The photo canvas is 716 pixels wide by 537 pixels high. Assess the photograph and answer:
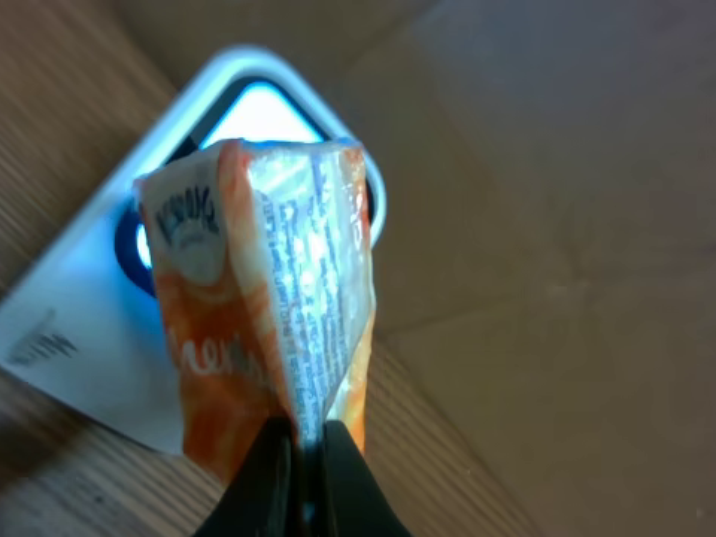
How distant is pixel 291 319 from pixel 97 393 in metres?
0.093

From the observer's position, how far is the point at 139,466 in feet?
0.556

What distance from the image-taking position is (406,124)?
22.1 cm

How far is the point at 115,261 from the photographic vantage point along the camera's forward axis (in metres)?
0.117

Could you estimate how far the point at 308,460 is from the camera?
0.271ft

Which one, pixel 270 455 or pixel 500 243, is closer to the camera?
pixel 270 455

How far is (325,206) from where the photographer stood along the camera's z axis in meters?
0.095

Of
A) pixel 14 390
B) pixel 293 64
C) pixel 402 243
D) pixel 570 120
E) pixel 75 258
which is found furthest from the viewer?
pixel 402 243

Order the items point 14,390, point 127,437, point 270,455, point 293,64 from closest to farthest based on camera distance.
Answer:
point 270,455 < point 14,390 < point 127,437 < point 293,64

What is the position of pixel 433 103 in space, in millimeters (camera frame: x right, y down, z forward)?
(32, -71, 211)

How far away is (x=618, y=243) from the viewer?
8.76 inches

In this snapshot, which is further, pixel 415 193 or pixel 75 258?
pixel 415 193

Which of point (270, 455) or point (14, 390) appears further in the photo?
point (14, 390)

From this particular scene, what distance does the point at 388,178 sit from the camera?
242 millimetres

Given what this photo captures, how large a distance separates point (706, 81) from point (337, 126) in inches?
4.97

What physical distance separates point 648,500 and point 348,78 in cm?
32.0

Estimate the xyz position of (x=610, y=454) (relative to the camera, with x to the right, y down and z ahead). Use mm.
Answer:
(154, 114, 311)

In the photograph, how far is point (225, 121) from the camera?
13.7 cm

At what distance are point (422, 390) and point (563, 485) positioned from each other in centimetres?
13.0

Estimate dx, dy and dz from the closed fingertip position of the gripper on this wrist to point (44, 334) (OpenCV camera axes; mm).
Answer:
(-75, -17, 27)

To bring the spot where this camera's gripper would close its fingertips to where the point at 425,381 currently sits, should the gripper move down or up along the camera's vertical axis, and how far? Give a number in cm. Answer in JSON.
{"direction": "down", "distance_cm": 3.8}

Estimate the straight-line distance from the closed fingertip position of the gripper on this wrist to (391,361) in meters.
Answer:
0.207

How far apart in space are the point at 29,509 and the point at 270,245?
131 millimetres

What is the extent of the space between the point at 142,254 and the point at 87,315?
2.2 cm

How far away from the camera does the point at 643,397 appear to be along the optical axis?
273 millimetres

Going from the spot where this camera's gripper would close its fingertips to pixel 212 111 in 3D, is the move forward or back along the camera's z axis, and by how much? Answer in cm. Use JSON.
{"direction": "forward", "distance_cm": 4.0}

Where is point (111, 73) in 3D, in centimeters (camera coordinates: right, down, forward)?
(-10.9, -8.6, 20.3)
